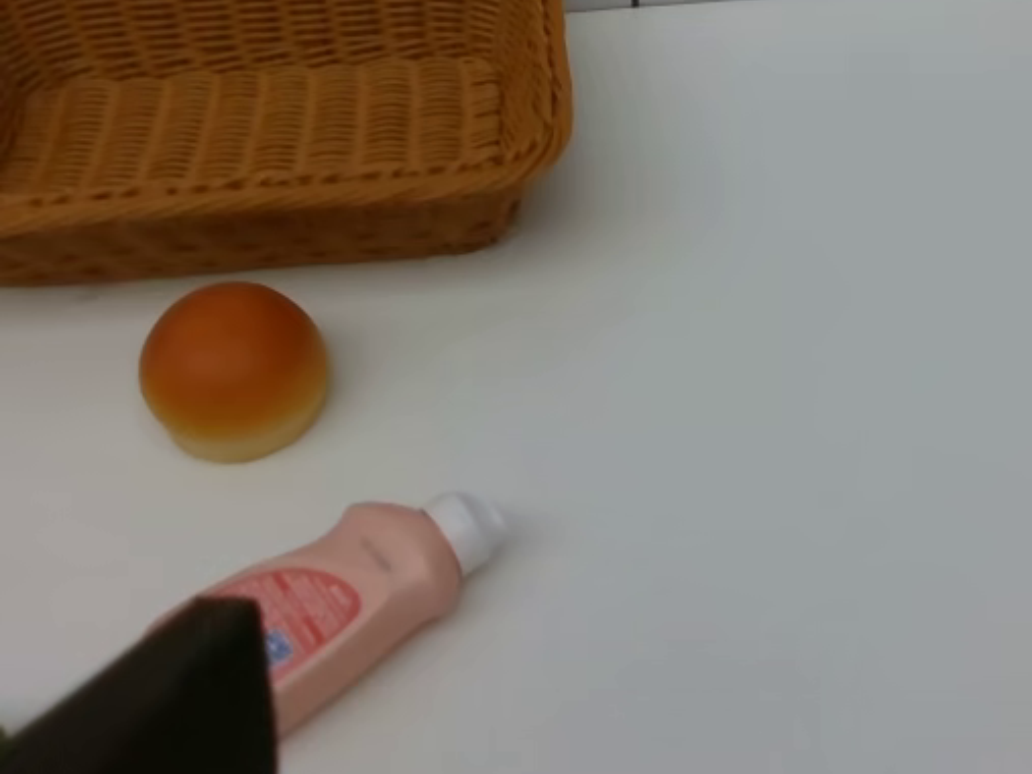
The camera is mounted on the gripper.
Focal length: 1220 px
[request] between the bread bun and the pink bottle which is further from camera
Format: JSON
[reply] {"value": "bread bun"}
